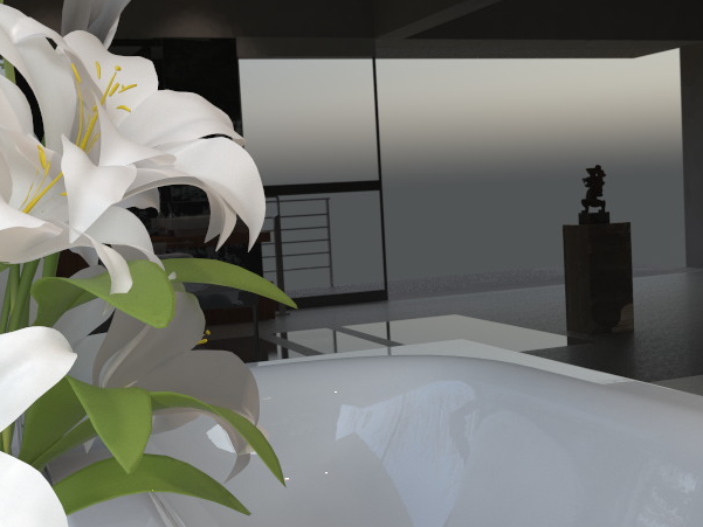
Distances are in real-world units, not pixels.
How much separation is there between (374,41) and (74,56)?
3759mm

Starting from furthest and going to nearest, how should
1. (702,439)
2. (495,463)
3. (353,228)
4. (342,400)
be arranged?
(353,228)
(342,400)
(495,463)
(702,439)

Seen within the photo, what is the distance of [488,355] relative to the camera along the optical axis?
9.40 feet

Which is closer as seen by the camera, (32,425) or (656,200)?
(32,425)

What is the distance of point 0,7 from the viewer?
0.65 metres

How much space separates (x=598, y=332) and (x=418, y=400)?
219cm

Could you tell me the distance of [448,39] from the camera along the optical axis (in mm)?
4456

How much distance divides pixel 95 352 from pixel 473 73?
3.84 meters

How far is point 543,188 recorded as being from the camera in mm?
4655

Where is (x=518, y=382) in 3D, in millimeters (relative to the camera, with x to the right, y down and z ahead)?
(418, 298, 2580)

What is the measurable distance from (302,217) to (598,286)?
1.47m

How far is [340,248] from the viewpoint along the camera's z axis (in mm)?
4319

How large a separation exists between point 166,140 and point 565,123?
13.7ft

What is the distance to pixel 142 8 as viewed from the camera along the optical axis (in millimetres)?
3990

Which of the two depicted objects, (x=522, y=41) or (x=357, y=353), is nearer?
(x=357, y=353)

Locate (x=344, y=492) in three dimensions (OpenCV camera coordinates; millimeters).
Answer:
(-18, 615, 2779)

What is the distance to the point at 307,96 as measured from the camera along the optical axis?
4239 mm

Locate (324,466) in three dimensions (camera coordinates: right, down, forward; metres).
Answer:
(-0.07, 0.55, 2.81)

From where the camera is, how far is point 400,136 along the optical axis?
4.40m

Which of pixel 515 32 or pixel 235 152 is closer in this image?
pixel 235 152

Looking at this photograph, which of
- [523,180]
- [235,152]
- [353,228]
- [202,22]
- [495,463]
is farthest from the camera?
[523,180]

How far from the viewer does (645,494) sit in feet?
6.67

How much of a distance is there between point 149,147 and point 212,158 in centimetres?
5
